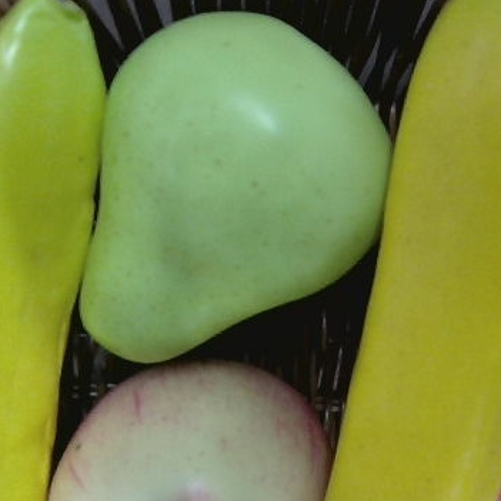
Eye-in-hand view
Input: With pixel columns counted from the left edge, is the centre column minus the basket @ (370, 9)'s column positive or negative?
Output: negative
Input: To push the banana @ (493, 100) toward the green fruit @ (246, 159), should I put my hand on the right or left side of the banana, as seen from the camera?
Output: right
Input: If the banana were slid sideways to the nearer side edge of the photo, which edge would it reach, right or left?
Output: right
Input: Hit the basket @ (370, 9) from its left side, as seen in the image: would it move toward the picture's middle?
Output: no
